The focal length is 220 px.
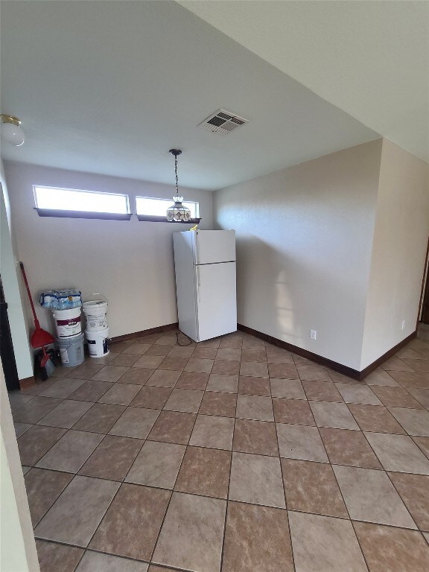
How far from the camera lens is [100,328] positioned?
306 cm

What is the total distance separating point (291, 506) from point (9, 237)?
3124 millimetres

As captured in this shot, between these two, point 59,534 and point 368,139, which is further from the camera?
point 368,139

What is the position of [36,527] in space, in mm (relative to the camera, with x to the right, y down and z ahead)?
(-961, 1302, 1203)

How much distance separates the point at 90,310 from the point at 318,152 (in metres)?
3.33

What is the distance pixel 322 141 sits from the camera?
2117 mm

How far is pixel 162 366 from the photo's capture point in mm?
2842

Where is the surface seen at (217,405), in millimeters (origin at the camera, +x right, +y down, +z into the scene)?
(32, 1126, 2104)

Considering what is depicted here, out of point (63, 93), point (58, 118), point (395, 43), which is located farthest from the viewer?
point (58, 118)

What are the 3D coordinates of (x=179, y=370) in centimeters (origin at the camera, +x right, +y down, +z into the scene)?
(-42, 103, 272)

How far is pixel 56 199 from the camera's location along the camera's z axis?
9.66 feet

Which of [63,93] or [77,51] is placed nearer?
[77,51]

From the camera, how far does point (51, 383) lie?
2516mm

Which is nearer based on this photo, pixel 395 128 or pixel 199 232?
pixel 395 128

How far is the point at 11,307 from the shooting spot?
2.27m

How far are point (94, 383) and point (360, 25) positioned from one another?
11.0 feet

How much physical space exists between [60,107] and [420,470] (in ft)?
11.4

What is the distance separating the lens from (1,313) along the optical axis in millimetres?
2232

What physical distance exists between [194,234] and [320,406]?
2.50 m

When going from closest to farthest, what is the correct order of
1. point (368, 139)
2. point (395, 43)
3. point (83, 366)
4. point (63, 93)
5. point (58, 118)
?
1. point (395, 43)
2. point (63, 93)
3. point (58, 118)
4. point (368, 139)
5. point (83, 366)

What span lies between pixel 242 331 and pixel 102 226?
2778mm

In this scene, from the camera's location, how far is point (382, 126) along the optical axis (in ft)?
6.12

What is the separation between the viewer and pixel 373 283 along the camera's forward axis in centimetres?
232
